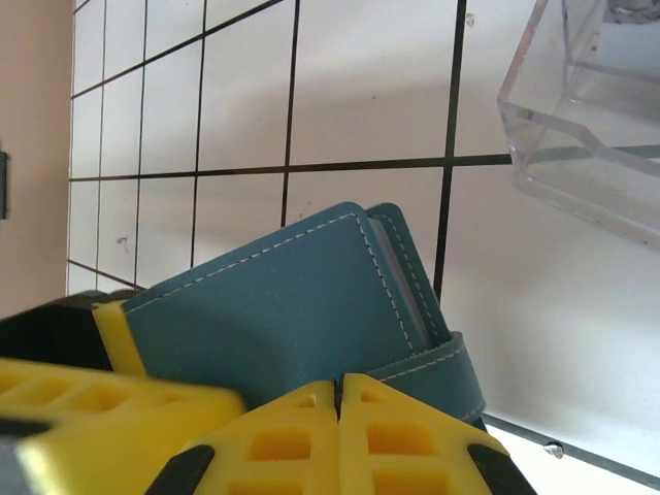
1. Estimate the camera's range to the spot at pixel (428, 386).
0.093m
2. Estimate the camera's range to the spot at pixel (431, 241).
0.173m
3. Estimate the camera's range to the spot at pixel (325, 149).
0.214m
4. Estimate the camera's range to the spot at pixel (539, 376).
0.145m
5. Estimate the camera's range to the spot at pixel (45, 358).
0.134m
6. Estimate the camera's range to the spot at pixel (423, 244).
0.176m
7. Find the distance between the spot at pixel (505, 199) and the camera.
0.153m
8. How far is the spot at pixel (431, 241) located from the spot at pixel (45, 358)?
0.149m
